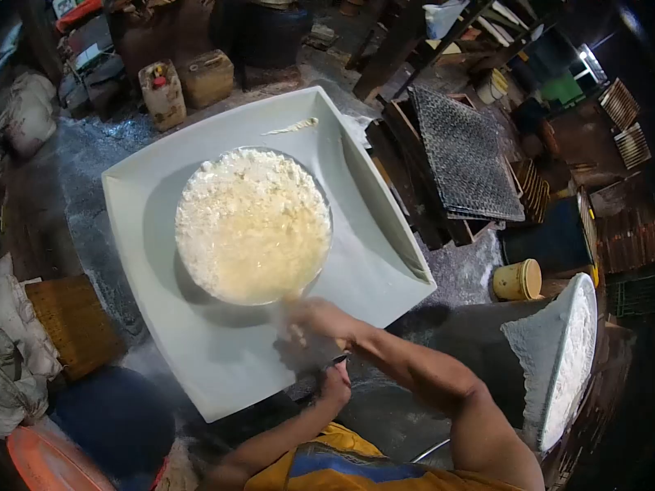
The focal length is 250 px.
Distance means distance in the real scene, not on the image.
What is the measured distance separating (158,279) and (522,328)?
4.362ft

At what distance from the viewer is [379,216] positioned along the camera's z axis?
0.559 meters

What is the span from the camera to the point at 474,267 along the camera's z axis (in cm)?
192.3

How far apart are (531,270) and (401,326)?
51.32 inches

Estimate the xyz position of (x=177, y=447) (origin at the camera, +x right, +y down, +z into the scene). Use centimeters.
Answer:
(-82.2, 113.3, 87.0)

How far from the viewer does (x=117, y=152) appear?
115.6cm

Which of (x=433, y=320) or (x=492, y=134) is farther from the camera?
(x=433, y=320)

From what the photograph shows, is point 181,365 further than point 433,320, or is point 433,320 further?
point 433,320

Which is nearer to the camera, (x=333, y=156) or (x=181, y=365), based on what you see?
(x=181, y=365)

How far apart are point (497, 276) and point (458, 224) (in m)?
1.671

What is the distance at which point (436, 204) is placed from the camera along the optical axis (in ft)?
2.747

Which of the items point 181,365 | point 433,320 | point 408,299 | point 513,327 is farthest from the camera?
point 433,320

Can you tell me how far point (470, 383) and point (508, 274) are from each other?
6.742 ft

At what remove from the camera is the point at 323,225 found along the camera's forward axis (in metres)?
0.506

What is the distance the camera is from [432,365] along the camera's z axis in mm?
325

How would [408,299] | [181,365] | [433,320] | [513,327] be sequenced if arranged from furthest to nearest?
[433,320], [513,327], [408,299], [181,365]

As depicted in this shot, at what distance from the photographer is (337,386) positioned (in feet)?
1.325

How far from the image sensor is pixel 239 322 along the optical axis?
1.479 ft

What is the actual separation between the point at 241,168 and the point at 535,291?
245.5 centimetres

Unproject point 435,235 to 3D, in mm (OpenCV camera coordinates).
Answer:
(412, -39, 898)

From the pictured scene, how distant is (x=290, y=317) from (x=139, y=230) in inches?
13.72

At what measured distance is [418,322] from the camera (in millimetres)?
1590

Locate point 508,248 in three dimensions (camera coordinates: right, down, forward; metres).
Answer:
(1.770, 0.018, 1.999)
